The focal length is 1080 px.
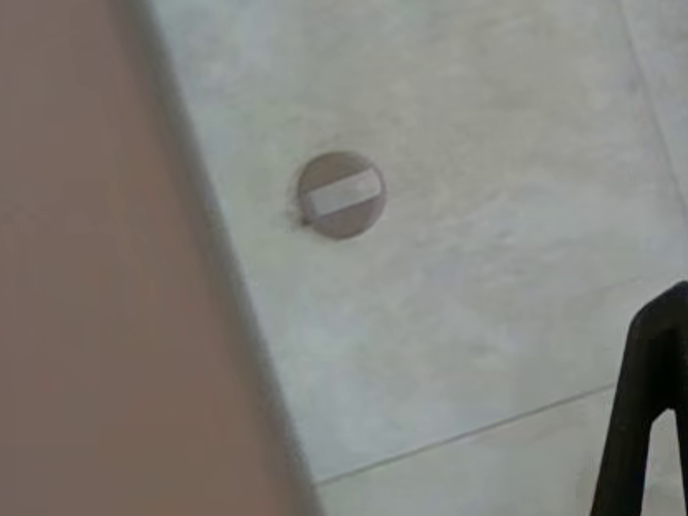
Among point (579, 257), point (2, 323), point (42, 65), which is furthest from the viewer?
point (579, 257)

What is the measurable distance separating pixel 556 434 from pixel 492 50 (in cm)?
28.4

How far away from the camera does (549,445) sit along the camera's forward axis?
2.475 feet

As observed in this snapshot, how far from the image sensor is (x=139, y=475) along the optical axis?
520 millimetres

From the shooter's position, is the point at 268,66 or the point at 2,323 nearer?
the point at 2,323

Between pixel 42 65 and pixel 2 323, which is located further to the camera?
pixel 42 65

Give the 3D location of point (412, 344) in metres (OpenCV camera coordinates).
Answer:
(0.051, 0.062, 0.779)

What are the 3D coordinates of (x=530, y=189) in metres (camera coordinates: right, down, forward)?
(0.136, -0.051, 0.780)

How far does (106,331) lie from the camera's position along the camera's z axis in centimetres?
54.5

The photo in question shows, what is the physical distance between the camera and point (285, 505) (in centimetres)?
70.4

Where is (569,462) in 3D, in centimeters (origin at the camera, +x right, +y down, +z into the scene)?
(16.1, 14.6, 75.0)

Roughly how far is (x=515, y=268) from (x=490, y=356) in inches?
2.61

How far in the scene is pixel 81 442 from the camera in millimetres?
480

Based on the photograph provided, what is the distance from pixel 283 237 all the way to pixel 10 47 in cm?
27.3

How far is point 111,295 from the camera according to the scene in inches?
22.53

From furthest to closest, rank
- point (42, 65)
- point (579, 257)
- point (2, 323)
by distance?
point (579, 257) → point (42, 65) → point (2, 323)

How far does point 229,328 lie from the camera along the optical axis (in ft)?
2.42

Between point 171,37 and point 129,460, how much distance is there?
1.317ft

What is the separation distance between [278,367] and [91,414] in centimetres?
30.4

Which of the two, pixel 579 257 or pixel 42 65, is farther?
pixel 579 257

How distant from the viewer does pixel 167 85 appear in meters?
0.81

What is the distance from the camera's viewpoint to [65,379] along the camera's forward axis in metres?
0.48
